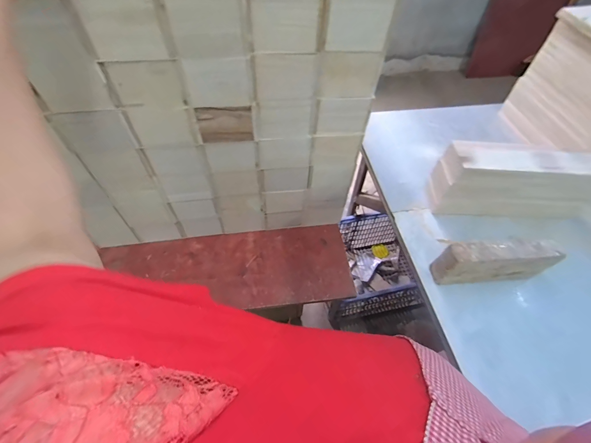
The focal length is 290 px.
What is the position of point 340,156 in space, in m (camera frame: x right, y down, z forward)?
(0.113, -0.163, 0.732)

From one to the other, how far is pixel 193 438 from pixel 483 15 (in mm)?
2973

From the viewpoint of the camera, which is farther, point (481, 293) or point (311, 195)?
point (311, 195)

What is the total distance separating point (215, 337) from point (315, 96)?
535 millimetres

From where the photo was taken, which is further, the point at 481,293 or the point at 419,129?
the point at 419,129

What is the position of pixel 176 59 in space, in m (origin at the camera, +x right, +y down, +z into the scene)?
(-0.201, -0.273, 0.492)

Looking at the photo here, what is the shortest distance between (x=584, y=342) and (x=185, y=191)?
906 mm

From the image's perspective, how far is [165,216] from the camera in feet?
2.704

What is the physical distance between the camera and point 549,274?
612 mm

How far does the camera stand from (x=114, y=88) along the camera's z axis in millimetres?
519

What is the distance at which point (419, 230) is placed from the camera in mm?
668

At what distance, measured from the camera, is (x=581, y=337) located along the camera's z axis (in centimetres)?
55.7

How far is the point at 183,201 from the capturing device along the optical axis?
782 mm

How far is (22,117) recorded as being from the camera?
0.737ft

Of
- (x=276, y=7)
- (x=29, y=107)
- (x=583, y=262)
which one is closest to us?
(x=29, y=107)

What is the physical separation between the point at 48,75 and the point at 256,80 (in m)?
0.336

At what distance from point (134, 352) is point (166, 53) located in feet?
1.637

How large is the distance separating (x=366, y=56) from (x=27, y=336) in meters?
0.594

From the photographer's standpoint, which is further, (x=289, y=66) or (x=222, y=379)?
(x=289, y=66)

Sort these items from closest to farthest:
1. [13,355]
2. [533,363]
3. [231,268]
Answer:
[13,355]
[533,363]
[231,268]

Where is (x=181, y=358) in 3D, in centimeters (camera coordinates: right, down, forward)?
(-6.1, 7.3, 15.7)

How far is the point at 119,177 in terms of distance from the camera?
67.6cm

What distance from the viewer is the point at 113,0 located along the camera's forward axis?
41.9 centimetres
